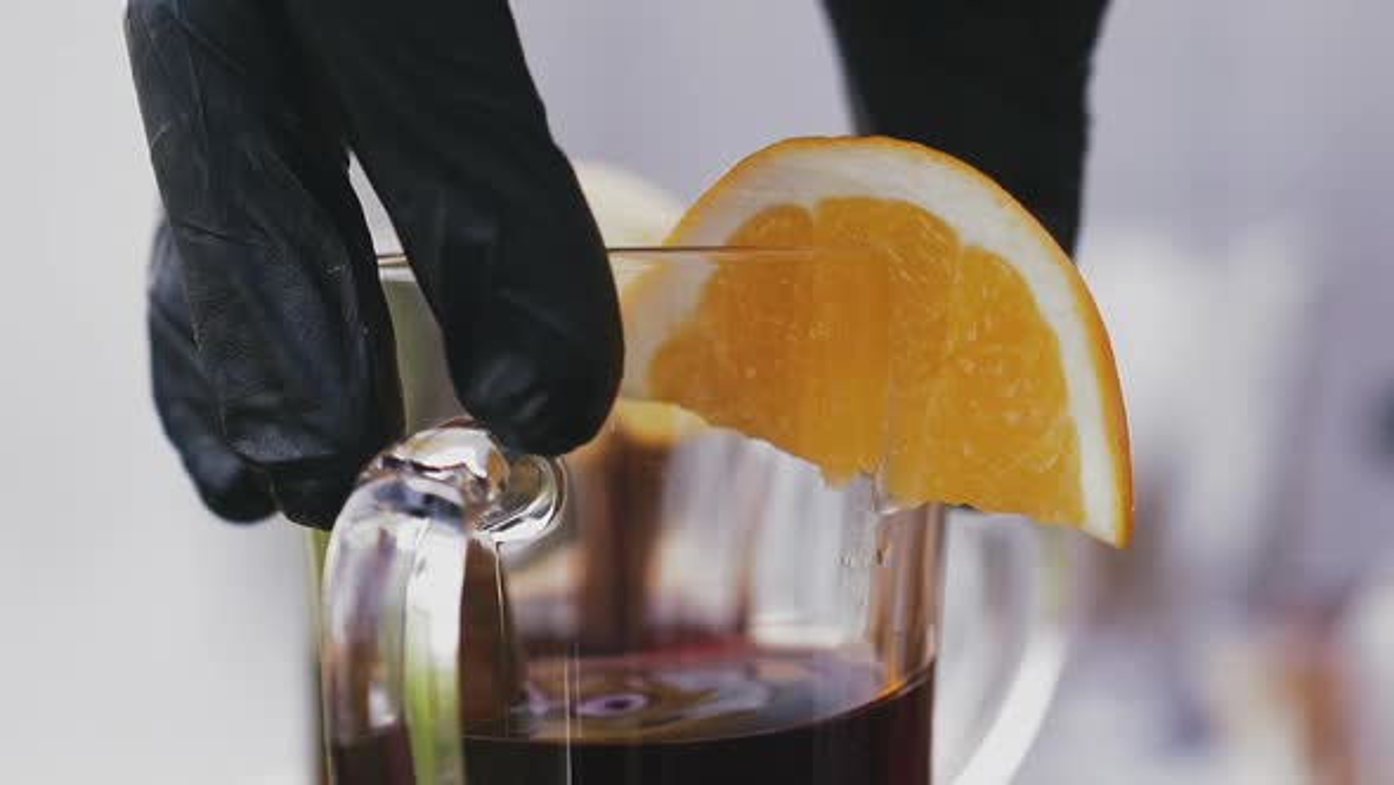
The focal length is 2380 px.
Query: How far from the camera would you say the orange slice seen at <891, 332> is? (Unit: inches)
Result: 11.6 inches
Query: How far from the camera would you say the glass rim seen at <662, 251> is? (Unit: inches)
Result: 11.2 inches
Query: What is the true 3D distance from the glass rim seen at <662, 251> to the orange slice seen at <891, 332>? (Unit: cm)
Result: 3.2 centimeters
